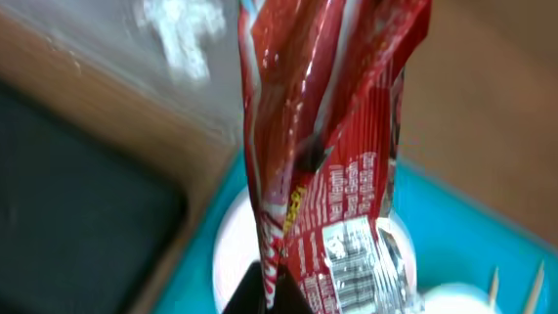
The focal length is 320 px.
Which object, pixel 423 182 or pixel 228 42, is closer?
pixel 228 42

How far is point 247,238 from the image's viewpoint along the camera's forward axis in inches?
11.49

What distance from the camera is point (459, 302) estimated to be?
30.0 cm

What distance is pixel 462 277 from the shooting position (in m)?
0.35

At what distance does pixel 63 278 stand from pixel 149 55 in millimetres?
217

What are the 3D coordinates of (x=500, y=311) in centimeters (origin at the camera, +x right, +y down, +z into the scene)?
(25.2, 17.5, 35.9)

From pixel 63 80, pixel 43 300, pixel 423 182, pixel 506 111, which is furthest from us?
pixel 506 111

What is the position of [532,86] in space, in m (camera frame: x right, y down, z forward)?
(0.318, -0.088, 0.407)

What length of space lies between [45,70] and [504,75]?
19.95 inches

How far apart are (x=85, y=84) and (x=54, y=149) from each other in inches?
2.57

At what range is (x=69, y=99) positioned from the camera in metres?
0.29

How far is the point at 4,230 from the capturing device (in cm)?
26.2

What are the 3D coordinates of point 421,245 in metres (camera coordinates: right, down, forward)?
(0.156, 0.096, 0.347)

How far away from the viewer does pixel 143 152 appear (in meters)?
0.29

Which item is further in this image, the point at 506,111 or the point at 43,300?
the point at 506,111

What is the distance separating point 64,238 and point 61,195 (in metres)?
0.04

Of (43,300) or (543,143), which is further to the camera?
(543,143)

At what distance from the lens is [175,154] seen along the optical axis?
0.990ft

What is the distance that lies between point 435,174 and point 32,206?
0.40 metres

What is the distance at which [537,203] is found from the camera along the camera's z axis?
0.39 metres

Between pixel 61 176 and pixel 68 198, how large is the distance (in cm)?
2.0

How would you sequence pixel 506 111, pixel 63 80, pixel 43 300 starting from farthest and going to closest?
1. pixel 506 111
2. pixel 63 80
3. pixel 43 300

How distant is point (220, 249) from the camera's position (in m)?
0.28
